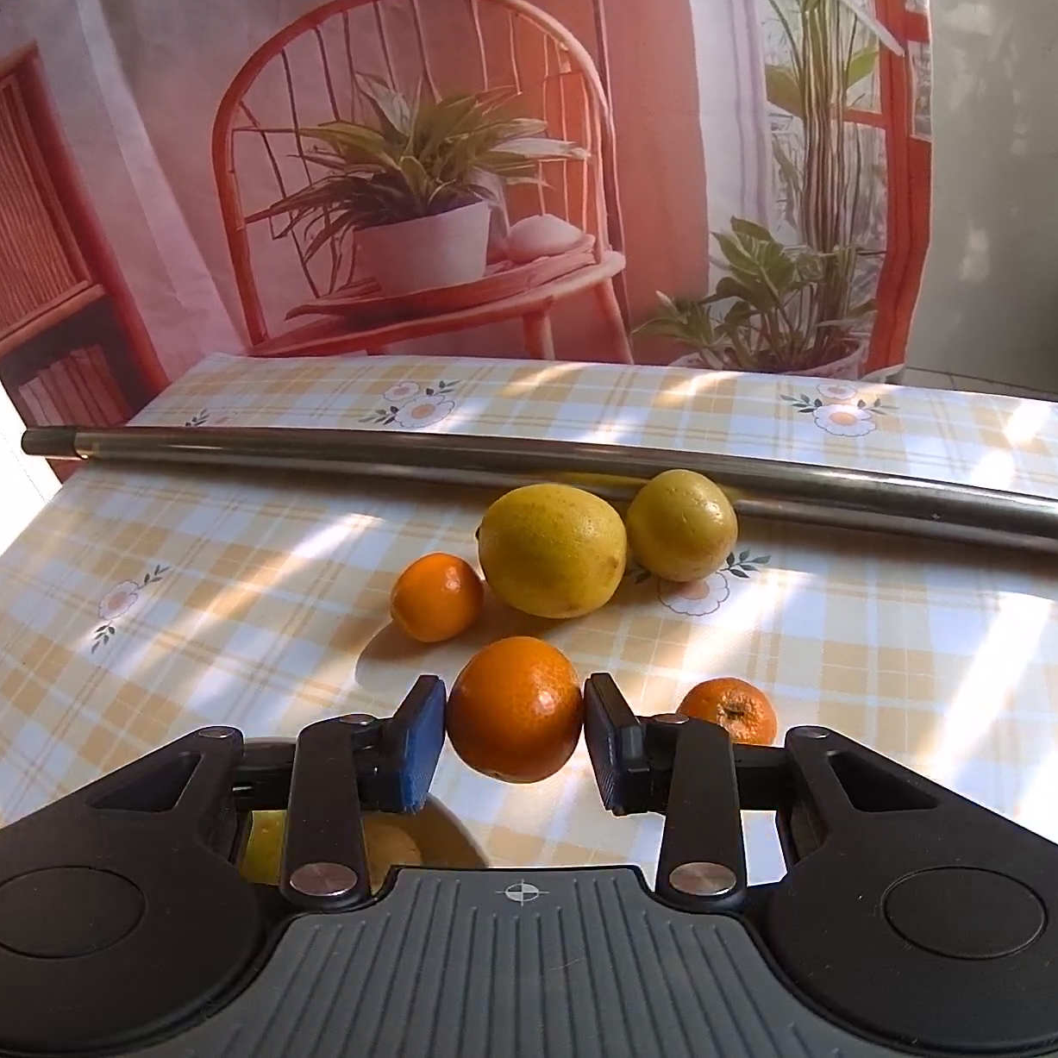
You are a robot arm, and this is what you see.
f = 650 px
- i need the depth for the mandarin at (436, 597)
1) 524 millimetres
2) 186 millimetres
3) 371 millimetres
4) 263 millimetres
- 4
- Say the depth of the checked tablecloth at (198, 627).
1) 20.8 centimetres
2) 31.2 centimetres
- 2
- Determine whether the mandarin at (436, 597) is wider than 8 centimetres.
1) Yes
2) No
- 2
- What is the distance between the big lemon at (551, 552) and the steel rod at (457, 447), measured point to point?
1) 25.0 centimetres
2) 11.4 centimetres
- 2
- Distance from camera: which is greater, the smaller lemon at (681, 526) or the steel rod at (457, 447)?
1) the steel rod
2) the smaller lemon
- 1
